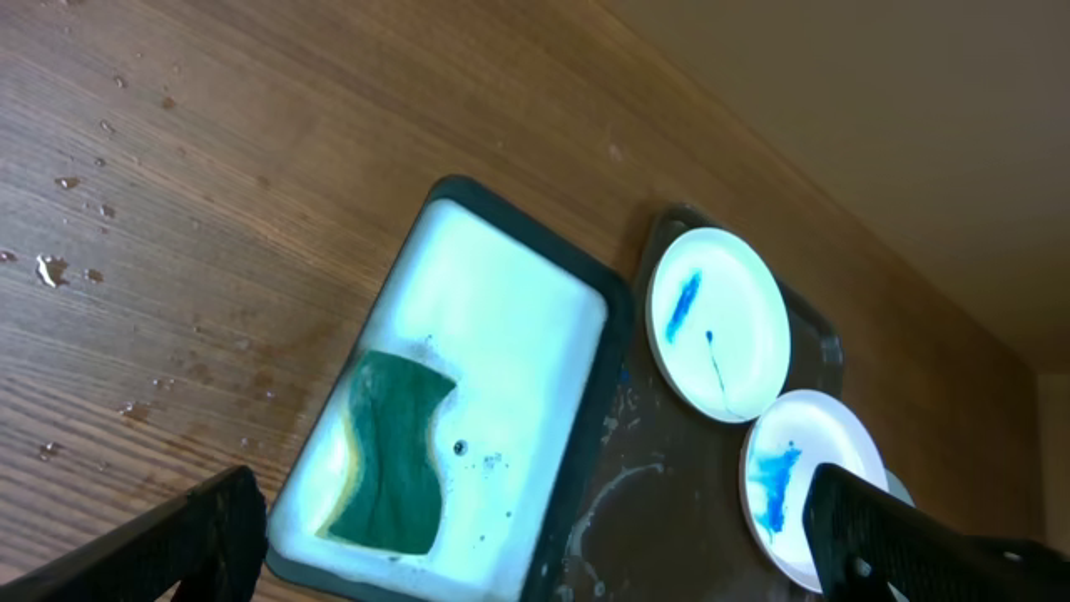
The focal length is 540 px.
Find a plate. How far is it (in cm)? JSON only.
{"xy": [714, 301], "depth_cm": 53.4}
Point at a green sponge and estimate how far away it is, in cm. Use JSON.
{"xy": [388, 509], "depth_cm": 34.3}
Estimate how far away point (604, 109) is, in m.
0.517
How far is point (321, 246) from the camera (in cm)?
36.3
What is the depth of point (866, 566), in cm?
7.9
